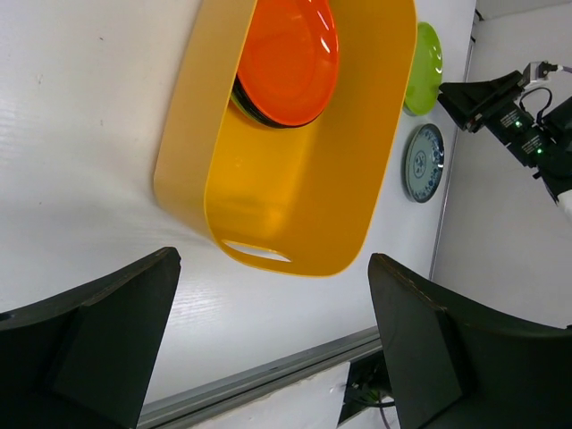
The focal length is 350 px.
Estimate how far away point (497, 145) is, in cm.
80.1
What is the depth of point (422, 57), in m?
0.616
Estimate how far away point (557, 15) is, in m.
0.731
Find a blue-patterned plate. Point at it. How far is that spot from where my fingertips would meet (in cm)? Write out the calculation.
Where the fingertips would meet: pixel (271, 257), depth ≈ 14.9 cm
Blue-patterned plate: pixel (425, 152), depth ≈ 68.4 cm
Forward = object depth − fingertip depth = 68.4 − 14.9 = 53.5 cm
Right of the fingertips ≈ 27.9 cm
Down from the fingertips ≈ -14.5 cm
Distance = √(forward² + right² + down²) = √(53.5² + 27.9² + (-14.5)²) = 62.1 cm
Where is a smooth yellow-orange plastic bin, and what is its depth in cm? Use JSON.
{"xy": [289, 196], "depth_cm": 43.9}
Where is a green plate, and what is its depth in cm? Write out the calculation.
Position in the image: (425, 78)
Opposite edges: (419, 114), (434, 29)
Size in pixels = √((434 − 419)² + (114 − 29)²) = 86 px
Actual size ≈ 14.7 cm
Depth = focal length × actual size / size in pixels = 350 × 14.7 / 86 = 59.8 cm
